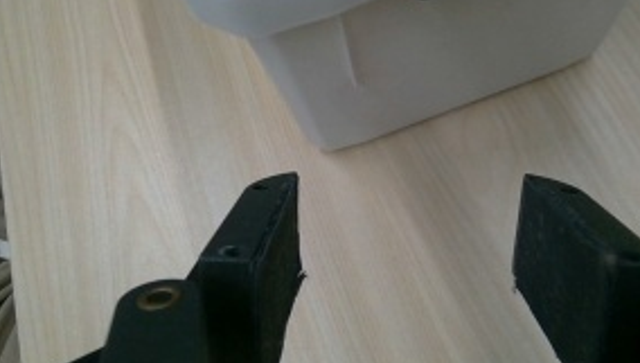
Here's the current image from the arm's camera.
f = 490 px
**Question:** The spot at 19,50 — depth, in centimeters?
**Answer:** 31.1 centimeters or so.

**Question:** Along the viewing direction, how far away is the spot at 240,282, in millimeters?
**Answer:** Its depth is about 73 millimeters.

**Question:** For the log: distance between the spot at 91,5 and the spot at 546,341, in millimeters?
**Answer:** Around 317 millimeters, point to point.

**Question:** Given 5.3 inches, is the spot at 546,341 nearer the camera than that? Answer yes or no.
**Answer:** No

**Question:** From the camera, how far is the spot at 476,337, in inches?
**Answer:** It's roughly 8.2 inches from the lens.

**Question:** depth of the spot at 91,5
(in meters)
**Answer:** 0.313 meters from the camera.

